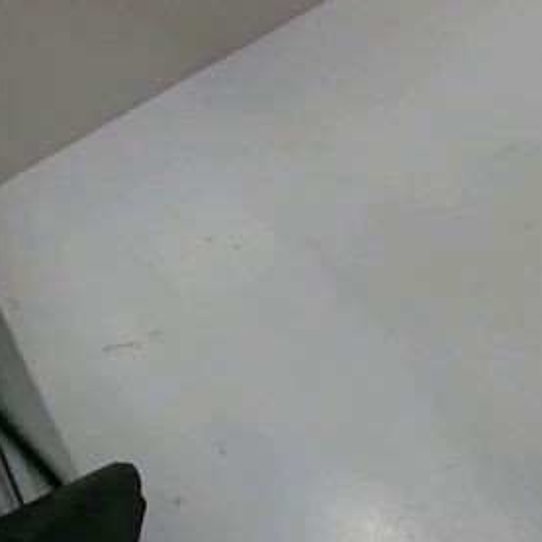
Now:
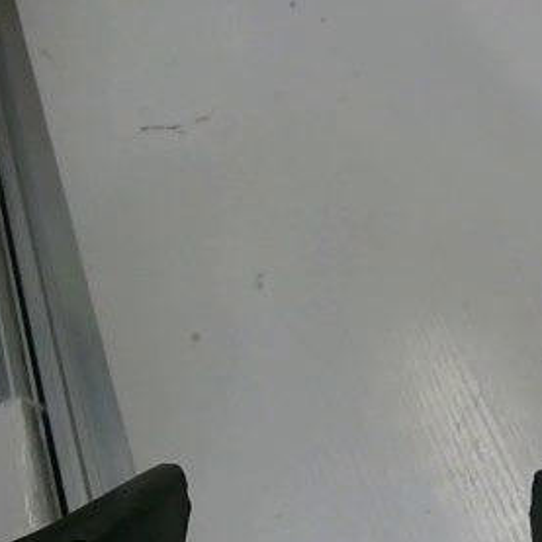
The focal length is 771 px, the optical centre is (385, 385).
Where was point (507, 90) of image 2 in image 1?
[384, 279]
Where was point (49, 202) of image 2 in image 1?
[33, 417]
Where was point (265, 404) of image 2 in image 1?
[242, 541]
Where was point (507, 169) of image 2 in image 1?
[394, 335]
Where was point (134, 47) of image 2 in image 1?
[85, 288]
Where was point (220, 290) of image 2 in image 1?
[190, 461]
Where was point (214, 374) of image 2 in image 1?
[197, 527]
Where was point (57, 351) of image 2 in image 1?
hidden
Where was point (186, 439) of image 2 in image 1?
out of view
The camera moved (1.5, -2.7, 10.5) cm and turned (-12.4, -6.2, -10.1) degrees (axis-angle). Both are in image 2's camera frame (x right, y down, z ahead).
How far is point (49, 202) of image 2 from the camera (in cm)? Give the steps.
Match in image 1: (33, 417)
Lens distortion: small
Corrected for the turn = (33, 417) rotated by (12.4, 6.2, 10.1) degrees = (137, 197)
Disparity in x = 137 − 49 = 88 px
Pixels from centre = 137 − 385 = -248 px
Depth = (focal length × move right − pixels from centre × move ahead) / disparity = (771 × 1.5 − (-248) × 10.5) / 88 = (1156.5 − (-2604)) / 88 = 3760.5 / 88 = 42.7 cm
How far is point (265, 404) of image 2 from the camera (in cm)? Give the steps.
Match in image 1: (242, 541)
Lens distortion: small
Corrected for the turn = (242, 541) rotated by (12.4, 6.2, 10.1) degrees = (319, 352)
Disparity in x = 319 − 265 = 54 px
Pixels from centre = 319 − 385 = -66 px
Depth = (focal length × move right − pixels from centre × move ahead) / disparity = (771 × 1.5 − (-66) × 10.5) / 54 = (1156.5 − (-693)) / 54 = 1849.5 / 54 = 34.2 cm
